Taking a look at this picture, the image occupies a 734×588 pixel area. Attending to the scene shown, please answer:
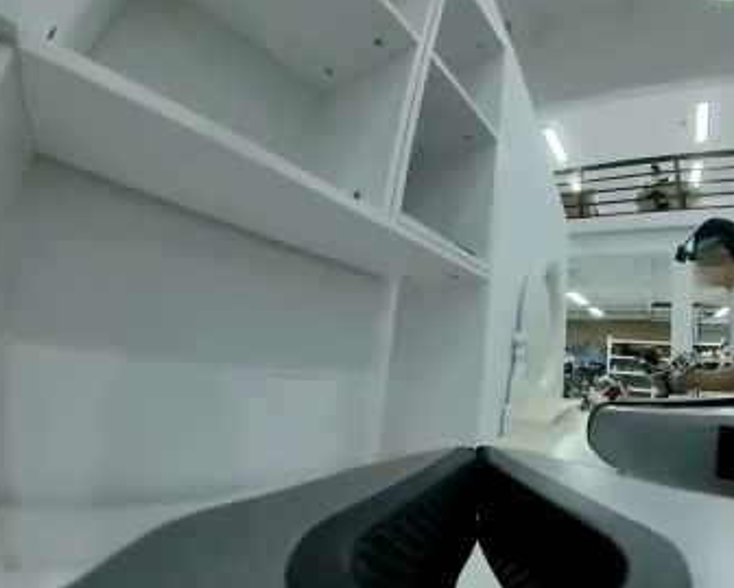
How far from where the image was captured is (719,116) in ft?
8.423

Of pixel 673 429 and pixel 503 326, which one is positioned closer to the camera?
pixel 673 429

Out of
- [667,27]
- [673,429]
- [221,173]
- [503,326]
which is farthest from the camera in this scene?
[667,27]

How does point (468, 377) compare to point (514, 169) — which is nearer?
point (468, 377)

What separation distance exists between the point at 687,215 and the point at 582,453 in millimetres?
3950

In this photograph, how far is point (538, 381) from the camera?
4.700ft

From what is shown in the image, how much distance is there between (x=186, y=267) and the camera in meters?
0.507

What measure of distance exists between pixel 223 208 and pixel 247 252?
112 mm

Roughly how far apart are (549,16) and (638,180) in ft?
8.697

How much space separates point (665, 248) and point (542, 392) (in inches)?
134.83

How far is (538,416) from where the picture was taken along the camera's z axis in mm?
1293

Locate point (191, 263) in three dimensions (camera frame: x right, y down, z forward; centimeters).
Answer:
(-27.0, -4.5, 51.1)

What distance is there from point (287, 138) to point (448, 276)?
0.393 metres

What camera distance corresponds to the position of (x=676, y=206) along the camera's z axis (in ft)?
9.762

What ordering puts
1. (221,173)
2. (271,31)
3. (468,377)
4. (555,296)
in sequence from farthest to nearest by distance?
(555,296) > (468,377) > (271,31) > (221,173)

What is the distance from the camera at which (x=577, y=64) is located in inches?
132.73

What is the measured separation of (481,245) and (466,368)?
252 millimetres

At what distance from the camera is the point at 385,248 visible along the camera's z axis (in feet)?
1.747

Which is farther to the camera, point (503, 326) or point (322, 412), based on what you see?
point (503, 326)

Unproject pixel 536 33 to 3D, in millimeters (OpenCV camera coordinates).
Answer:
(2083, -3734, 3480)

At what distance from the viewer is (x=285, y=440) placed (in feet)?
1.991

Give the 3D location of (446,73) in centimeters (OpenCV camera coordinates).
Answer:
(11.5, -38.5, 50.0)

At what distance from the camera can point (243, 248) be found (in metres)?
0.568
